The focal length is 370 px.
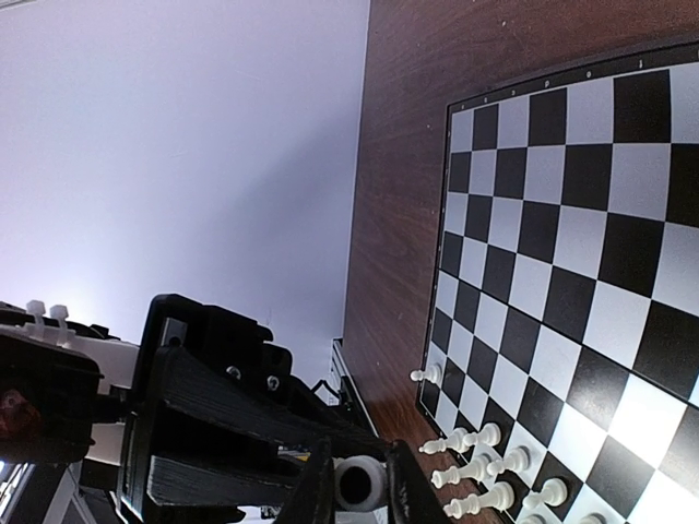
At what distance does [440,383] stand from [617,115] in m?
0.238

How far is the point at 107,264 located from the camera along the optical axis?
598 mm

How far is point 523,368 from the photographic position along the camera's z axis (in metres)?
0.194

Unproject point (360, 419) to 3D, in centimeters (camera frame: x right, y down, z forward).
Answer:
(0.9, 25.4, 54.9)

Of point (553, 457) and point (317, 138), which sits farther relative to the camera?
point (317, 138)

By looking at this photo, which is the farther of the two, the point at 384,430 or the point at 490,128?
the point at 384,430

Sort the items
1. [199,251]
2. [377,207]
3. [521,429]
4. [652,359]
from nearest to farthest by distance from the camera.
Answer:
[652,359]
[521,429]
[377,207]
[199,251]

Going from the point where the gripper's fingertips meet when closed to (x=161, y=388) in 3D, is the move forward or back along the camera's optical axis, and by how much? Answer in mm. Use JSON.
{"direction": "forward", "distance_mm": 20}

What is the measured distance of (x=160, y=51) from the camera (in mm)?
541

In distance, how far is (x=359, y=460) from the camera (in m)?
0.079

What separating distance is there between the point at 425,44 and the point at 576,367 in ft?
1.162

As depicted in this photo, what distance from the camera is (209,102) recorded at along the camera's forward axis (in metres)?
0.588

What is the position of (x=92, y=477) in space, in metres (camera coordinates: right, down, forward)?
(-0.699, 0.581, 0.691)

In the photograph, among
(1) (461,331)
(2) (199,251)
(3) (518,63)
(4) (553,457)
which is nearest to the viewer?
(4) (553,457)

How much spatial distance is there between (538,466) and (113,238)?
71.6cm

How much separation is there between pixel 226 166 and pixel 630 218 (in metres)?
0.622

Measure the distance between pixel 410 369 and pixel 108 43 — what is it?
0.752 metres

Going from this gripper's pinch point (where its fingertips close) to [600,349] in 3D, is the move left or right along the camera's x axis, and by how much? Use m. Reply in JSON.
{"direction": "right", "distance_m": 0.111}

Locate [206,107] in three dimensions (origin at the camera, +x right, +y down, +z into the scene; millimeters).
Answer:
(-265, -271, 590)

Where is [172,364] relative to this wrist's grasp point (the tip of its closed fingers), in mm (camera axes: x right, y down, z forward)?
(-65, -18, 22)

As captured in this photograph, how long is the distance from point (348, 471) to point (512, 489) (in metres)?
0.173

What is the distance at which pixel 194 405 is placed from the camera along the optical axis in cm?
10.7

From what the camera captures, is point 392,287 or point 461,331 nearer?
point 461,331

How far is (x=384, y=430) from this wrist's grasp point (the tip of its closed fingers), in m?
0.411

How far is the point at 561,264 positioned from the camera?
169mm

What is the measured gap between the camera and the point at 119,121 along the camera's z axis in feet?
1.803

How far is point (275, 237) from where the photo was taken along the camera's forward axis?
67.1 cm
